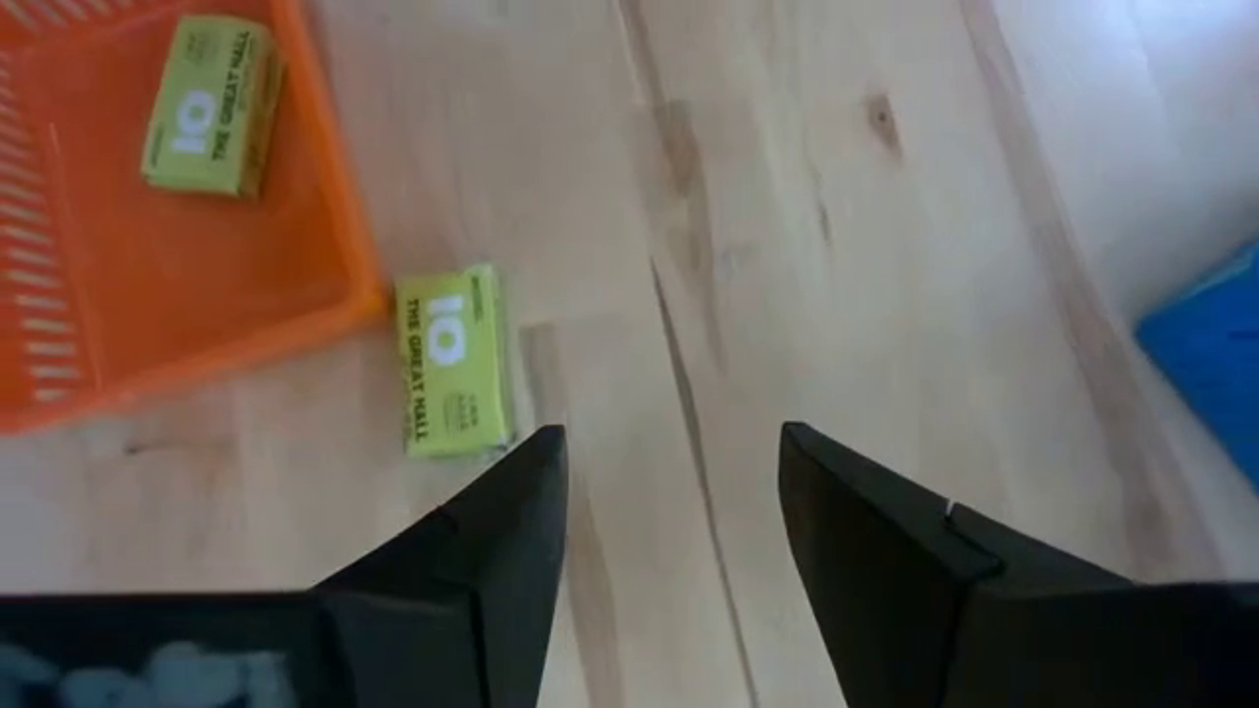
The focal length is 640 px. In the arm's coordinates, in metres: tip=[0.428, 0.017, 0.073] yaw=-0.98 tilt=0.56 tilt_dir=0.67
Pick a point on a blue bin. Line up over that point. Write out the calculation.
Blue bin: pixel (1200, 333)
Going straight down, the gripper lands at: (676, 470)
Error right in the picture ≈ 0.140 m
Error up in the picture ≈ 0.034 m
Picture right, in the arm's axes = (cos(yaw), sin(yaw)) = (cos(-0.98), sin(-0.98)) = (0.557, -0.830)
Picture up, in the arm's axes = (-sin(yaw), cos(yaw)) = (0.830, 0.557)
Move = error right · picture right + error up · picture up = 0.140 · (0.557, -0.830) + 0.034 · (0.830, 0.557) = (0.106, -0.097) m
Goal = tip + move = (0.428, 0.017) + (0.106, -0.097) = (0.534, -0.080) m
Distance to move = √(0.106² + (-0.097)²) = 0.144 m
Lined up to begin with (within 0.02 m)? 0.144 ≥ 0.02, so no
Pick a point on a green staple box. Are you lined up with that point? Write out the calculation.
Green staple box: pixel (207, 140)
Going straight down, the gripper lands at: (676, 470)
Error right in the picture ≈ -0.138 m
Error up in the picture ≈ 0.095 m
Picture right, in the arm's axes = (cos(yaw), sin(yaw)) = (cos(-0.98), sin(-0.98)) = (0.557, -0.830)
Picture up, in the arm's axes = (-sin(yaw), cos(yaw)) = (0.830, 0.557)
Move = error right · picture right + error up · picture up = -0.138 · (0.557, -0.830) + 0.095 · (0.830, 0.557) = (0.002, 0.167) m
Goal = tip + move = (0.428, 0.017) + (0.002, 0.167) = (0.430, 0.184) m
Distance to move = √(0.002² + 0.167²) = 0.167 m
Lined up (within 0.02 m)? 0.167 ≥ 0.02, so no
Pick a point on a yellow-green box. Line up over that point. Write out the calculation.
Yellow-green box: pixel (453, 335)
Going straight down, the gripper lands at: (676, 470)
Error right in the picture ≈ -0.063 m
Error up in the picture ≈ 0.037 m
Picture right, in the arm's axes = (cos(yaw), sin(yaw)) = (cos(-0.98), sin(-0.98)) = (0.557, -0.830)
Picture up, in the arm's axes = (-sin(yaw), cos(yaw)) = (0.830, 0.557)
Move = error right · picture right + error up · picture up = -0.063 · (0.557, -0.830) + 0.037 · (0.830, 0.557) = (-0.004, 0.073) m
Goal = tip + move = (0.428, 0.017) + (-0.004, 0.073) = (0.424, 0.090) m
Distance to move = √((-0.004)² + 0.073²) = 0.073 m
Lined up to begin with (within 0.02 m)? 0.073 ≥ 0.02, so no
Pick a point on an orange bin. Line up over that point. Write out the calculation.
Orange bin: pixel (168, 286)
Going straight down, the gripper lands at: (676, 470)
Error right in the picture ≈ -0.157 m
Error up in the picture ≈ 0.056 m
Picture right, in the arm's axes = (cos(yaw), sin(yaw)) = (cos(-0.98), sin(-0.98)) = (0.557, -0.830)
Picture up, in the arm's axes = (-sin(yaw), cos(yaw)) = (0.830, 0.557)
Move = error right · picture right + error up · picture up = -0.157 · (0.557, -0.830) + 0.056 · (0.830, 0.557) = (-0.041, 0.162) m
Goal = tip + move = (0.428, 0.017) + (-0.041, 0.162) = (0.387, 0.179) m
Distance to move = √((-0.041)² + 0.162²) = 0.167 m
Lined up to begin with (within 0.02 m)? 0.167 ≥ 0.02, so no
